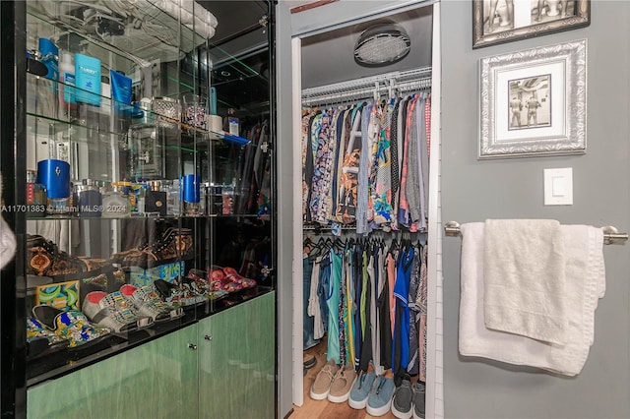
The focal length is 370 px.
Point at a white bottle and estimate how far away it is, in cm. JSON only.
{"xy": [66, 85], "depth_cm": 110.9}
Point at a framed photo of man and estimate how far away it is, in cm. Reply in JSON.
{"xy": [534, 102], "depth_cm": 131.2}
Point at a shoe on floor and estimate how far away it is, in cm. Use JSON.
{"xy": [324, 381], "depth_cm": 207.3}
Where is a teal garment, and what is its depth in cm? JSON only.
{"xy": [334, 308], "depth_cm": 215.0}
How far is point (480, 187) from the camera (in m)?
1.42
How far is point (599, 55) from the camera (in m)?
1.24
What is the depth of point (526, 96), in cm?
132.4
